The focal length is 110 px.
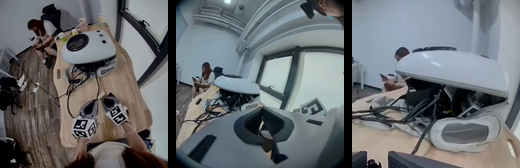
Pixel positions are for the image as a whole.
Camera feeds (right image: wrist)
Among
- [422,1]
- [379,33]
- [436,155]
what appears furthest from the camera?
[379,33]

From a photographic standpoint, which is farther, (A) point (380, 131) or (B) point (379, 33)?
(B) point (379, 33)

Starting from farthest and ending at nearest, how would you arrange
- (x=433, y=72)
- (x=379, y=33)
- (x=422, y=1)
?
(x=379, y=33) → (x=422, y=1) → (x=433, y=72)

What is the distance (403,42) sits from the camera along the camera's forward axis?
2.27m

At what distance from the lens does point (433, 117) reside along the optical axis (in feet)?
1.12

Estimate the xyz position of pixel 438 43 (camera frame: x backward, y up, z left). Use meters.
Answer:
(-2.184, 0.752, -0.084)

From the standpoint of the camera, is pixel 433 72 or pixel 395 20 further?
pixel 395 20

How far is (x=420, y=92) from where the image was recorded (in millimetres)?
359

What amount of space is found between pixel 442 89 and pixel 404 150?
217mm

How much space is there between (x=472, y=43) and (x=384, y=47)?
5.883 ft

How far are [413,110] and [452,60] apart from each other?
183 millimetres

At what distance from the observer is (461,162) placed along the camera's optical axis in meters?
0.28

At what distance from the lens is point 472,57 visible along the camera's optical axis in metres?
0.36

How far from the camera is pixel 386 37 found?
7.503 feet

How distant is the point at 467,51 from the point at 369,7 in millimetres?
2462

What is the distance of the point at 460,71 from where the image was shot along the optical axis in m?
0.33

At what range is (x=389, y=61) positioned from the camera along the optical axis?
2398 mm

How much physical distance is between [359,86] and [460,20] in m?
2.97

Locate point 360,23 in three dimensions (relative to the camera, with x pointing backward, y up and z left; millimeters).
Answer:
(-2284, 1703, 1771)

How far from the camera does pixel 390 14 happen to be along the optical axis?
7.149 ft

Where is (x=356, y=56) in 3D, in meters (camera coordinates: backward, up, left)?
(-2.494, 0.841, 2.101)

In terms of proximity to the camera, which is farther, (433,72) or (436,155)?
(433,72)

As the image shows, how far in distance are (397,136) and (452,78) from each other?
0.24 m
